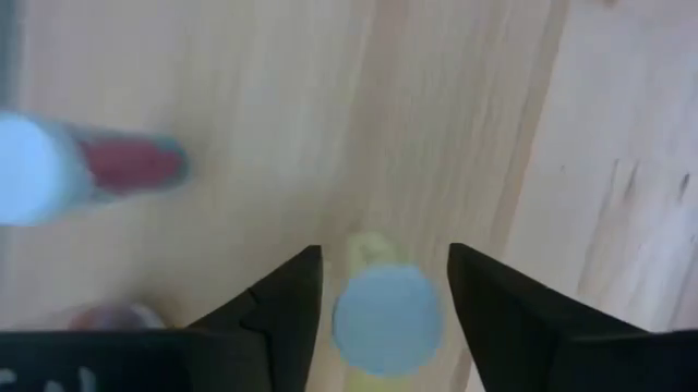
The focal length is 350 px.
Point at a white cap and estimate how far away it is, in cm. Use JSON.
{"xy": [45, 175], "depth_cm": 8.2}
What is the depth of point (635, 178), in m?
0.181
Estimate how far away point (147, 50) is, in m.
0.137
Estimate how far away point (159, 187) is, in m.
0.132
